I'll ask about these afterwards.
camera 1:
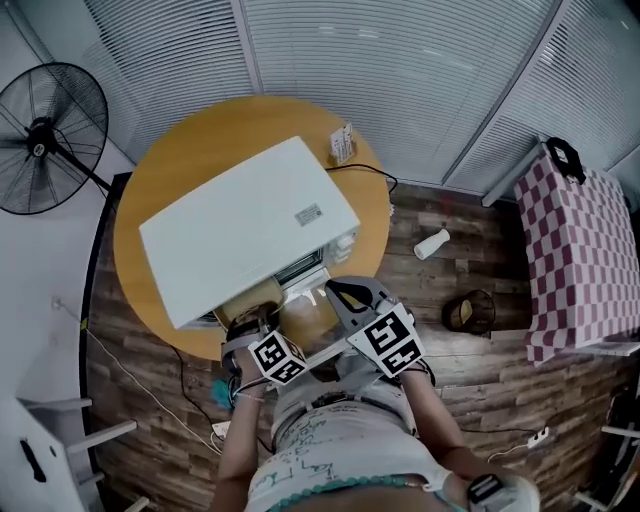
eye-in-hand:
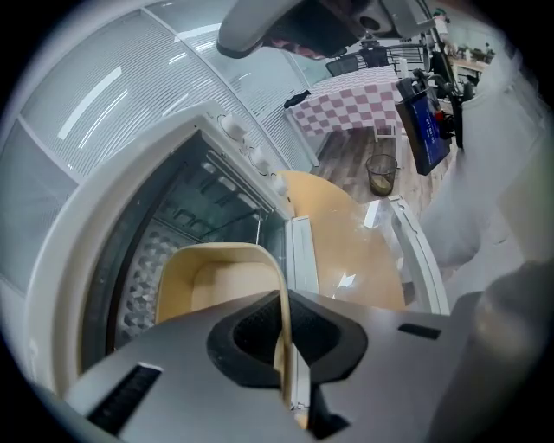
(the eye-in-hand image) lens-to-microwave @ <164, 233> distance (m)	0.248
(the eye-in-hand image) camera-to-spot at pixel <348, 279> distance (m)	0.179
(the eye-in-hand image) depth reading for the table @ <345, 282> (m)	0.178
